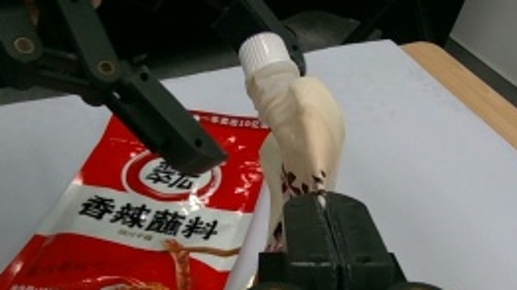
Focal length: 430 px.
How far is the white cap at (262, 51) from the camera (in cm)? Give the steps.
Real size ≈ 1.9 cm
Opposite edges: (239, 60), (284, 44)
Size in pixels = √((284 - 239)² + (60 - 44)²) = 48 px
Distance = focal length × real size / size in pixels = 430 × 1.9 / 48 = 17.0 cm
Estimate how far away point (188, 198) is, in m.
0.352
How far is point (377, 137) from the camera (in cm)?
43.7
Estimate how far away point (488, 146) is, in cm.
44.1
